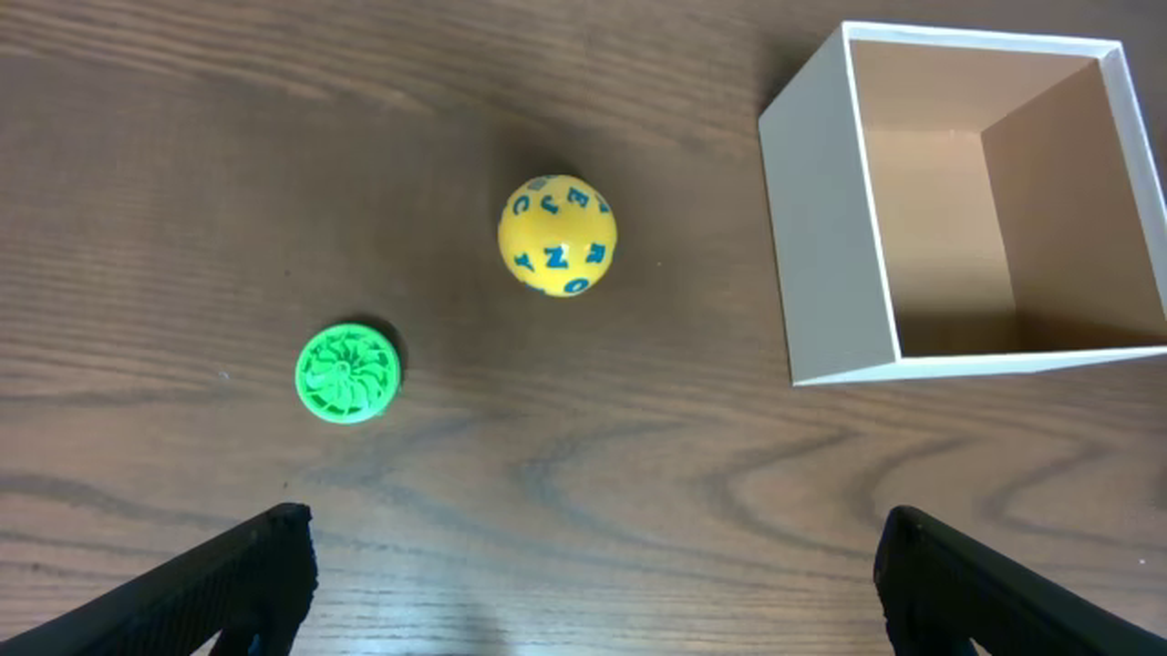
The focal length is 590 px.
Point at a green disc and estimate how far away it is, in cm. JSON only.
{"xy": [351, 365], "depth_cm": 30.5}
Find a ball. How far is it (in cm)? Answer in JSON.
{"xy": [557, 226], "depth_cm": 30.0}
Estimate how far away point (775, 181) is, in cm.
38.5
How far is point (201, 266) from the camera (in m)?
0.325
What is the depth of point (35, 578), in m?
0.284
